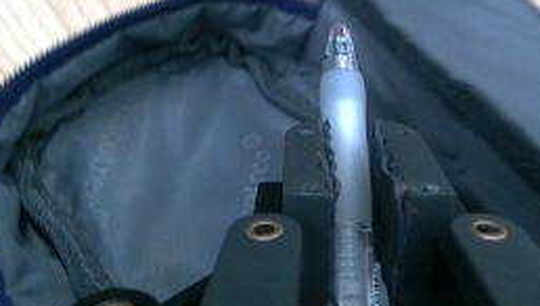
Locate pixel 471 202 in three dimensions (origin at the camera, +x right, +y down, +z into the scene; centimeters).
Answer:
(6.2, 1.5, 13.5)

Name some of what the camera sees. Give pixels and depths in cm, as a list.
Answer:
- translucent pen [344, 154]: 9.6 cm
- unzipped grey pencil case [149, 143]: 15.5 cm

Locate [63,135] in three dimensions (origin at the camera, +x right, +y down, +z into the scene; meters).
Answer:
(-0.064, -0.006, 0.149)

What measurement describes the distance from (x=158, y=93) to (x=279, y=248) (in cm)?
11.1

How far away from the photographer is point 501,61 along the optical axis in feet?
0.446

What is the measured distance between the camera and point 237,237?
0.228 feet

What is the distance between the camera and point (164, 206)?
147 mm

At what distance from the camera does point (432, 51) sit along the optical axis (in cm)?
12.9

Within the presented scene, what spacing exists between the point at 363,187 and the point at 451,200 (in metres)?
0.023

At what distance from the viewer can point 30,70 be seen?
0.131 meters

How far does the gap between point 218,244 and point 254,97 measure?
0.056 metres

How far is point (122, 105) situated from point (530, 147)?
0.127 meters

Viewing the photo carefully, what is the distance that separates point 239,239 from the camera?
2.71 inches

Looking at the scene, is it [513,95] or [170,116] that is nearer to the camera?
[513,95]

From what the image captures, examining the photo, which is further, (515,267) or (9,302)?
(9,302)

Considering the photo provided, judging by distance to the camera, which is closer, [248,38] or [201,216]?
[201,216]

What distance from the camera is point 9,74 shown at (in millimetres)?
187

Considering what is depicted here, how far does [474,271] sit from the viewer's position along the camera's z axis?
0.060 metres
